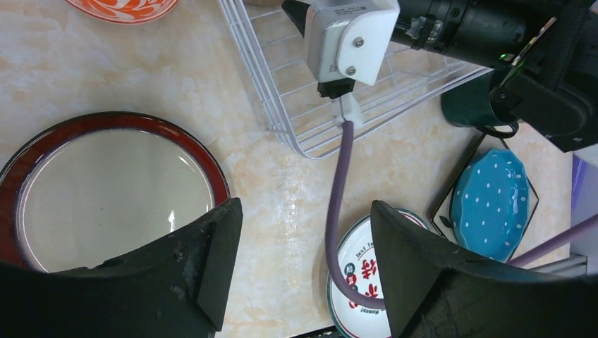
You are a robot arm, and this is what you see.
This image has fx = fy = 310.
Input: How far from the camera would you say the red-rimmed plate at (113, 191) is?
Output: 0.301 m.
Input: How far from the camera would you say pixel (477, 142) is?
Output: 0.510 m.
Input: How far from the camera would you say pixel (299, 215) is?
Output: 0.396 m.
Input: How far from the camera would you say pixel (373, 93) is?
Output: 0.438 m.
